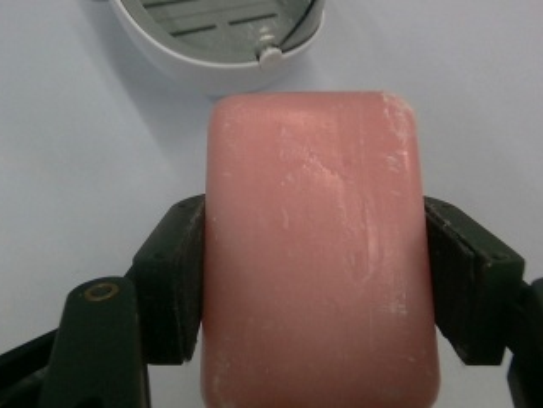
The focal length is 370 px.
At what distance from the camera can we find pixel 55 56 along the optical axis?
7.55 inches

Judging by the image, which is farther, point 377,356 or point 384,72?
point 384,72

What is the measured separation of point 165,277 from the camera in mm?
67

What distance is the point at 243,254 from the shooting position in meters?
0.082

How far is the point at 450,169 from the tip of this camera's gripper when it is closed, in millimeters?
105

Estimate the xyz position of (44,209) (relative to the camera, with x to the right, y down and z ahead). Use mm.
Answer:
(-104, 3, 172)

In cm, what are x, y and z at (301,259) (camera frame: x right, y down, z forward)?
(0.7, 1.2, 8.0)

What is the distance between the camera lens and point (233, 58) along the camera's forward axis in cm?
15.2

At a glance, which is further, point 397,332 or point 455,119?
point 455,119

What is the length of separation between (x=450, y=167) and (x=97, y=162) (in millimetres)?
172

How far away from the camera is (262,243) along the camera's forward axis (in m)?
0.082

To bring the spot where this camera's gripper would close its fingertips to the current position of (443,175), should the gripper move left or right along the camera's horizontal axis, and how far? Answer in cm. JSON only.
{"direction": "right", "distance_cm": 7.3}

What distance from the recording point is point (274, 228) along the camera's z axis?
0.082 metres

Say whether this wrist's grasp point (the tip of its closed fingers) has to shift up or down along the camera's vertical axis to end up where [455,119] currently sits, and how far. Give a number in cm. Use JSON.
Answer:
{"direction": "up", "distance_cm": 5.0}

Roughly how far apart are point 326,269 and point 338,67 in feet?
0.475

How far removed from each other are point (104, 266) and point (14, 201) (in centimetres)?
5.3

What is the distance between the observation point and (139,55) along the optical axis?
193 mm

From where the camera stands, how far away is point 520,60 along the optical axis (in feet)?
0.646

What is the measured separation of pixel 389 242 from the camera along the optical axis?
0.080 metres

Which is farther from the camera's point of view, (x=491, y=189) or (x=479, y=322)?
(x=491, y=189)

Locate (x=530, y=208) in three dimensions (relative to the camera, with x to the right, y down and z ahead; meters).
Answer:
(0.126, 0.002, 0.176)

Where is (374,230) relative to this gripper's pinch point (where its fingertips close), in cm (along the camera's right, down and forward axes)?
(1.1, -0.1, -3.1)

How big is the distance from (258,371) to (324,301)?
20mm

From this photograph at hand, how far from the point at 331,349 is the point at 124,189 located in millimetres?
133
